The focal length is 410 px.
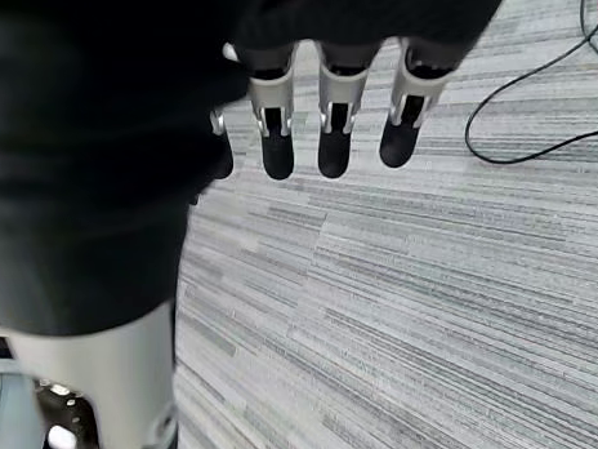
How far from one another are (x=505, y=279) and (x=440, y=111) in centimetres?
33.5

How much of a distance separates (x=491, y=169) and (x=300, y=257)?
408 mm

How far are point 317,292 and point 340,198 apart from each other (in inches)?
8.27

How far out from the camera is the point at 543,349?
59.7cm

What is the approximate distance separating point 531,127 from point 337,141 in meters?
0.626

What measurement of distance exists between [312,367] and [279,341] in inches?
4.19

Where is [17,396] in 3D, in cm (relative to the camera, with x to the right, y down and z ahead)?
(-90.3, 55.2, 118.5)

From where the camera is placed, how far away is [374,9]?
0.057 m

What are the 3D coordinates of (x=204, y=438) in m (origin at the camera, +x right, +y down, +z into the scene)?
(-0.236, 0.535, 0.961)

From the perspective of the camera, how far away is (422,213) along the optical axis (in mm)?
769

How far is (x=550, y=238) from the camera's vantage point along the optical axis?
633 mm

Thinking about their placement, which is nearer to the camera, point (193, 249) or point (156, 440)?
point (156, 440)

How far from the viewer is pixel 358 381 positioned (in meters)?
0.751

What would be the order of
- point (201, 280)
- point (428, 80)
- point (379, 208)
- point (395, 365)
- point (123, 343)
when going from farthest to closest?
1. point (201, 280)
2. point (379, 208)
3. point (395, 365)
4. point (428, 80)
5. point (123, 343)

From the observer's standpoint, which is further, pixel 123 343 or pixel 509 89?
pixel 509 89

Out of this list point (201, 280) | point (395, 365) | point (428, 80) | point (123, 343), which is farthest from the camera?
point (201, 280)

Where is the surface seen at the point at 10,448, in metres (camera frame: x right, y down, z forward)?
(-0.911, 0.708, 1.153)

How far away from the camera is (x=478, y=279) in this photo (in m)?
0.677

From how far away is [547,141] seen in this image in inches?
26.51

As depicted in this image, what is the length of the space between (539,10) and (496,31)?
65mm

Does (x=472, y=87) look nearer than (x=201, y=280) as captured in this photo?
Yes

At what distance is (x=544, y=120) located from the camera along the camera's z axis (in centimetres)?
68.4

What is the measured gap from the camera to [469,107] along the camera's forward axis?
0.768m
